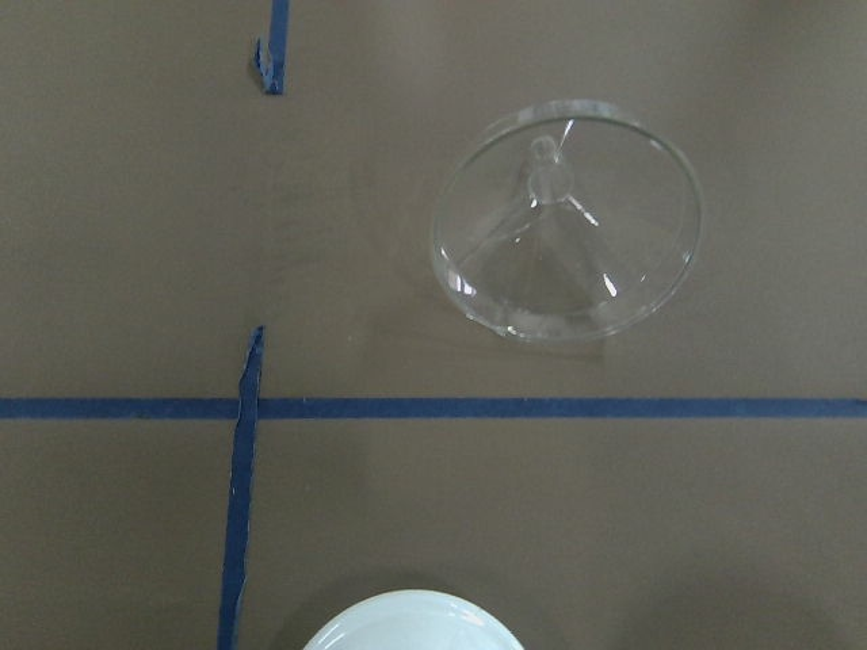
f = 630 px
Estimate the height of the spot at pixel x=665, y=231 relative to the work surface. It's 0.0 cm up.
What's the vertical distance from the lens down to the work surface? It's 28.8 cm up.
